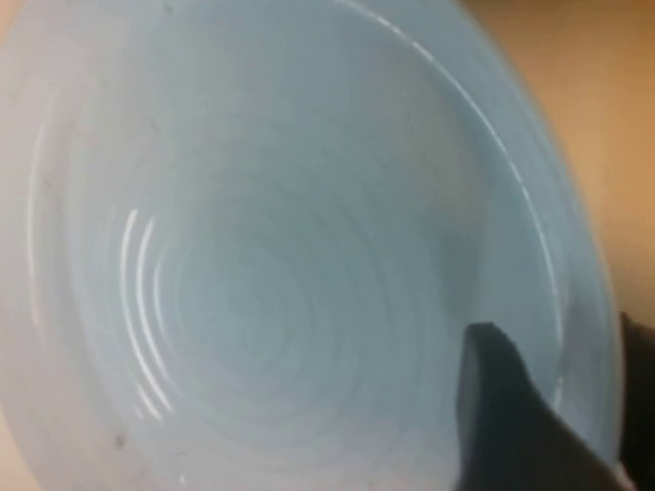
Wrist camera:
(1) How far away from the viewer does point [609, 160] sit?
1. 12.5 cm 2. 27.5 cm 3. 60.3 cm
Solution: 1
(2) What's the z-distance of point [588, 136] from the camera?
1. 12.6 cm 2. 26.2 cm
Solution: 1
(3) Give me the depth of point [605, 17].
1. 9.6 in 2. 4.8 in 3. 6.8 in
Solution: 2
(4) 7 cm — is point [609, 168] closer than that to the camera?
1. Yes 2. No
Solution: 2
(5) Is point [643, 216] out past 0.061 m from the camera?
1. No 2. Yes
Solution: 2
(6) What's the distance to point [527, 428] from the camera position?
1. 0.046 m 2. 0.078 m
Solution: 2
